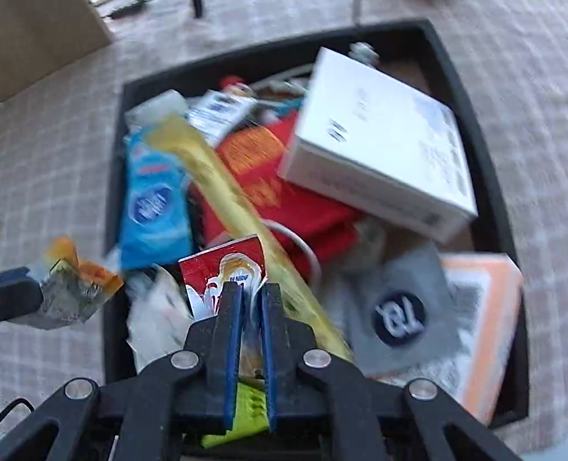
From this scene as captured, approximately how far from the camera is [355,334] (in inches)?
8.68

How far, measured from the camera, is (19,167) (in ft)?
1.32

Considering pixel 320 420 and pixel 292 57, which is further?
pixel 292 57

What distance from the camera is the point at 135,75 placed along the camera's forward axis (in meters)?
0.40

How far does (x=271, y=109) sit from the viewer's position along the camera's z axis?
0.32 metres

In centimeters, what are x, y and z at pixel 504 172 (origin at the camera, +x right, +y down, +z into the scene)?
(21.5, -5.0, 28.4)

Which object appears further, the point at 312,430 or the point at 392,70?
the point at 392,70

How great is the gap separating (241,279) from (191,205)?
0.15m

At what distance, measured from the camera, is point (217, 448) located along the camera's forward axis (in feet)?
0.73

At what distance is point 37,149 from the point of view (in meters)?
0.40

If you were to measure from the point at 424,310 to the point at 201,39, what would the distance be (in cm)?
40.2

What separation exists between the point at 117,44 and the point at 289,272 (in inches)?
18.62

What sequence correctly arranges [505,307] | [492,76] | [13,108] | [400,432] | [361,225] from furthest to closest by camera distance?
[13,108] > [492,76] > [361,225] > [505,307] > [400,432]

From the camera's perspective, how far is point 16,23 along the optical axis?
34.5 centimetres

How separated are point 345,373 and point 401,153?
6.67 inches

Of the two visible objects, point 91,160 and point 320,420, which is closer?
point 320,420

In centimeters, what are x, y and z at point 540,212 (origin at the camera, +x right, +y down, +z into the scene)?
(24.9, -1.0, 26.7)

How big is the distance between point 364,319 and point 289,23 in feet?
1.14

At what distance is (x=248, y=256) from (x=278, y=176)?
9.9cm

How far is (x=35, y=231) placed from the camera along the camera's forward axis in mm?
360

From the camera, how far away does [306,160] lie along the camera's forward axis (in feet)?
0.66

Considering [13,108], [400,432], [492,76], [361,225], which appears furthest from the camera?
[13,108]

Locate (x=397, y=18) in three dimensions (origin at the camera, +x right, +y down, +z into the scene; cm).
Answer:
(14.5, -25.2, 34.7)
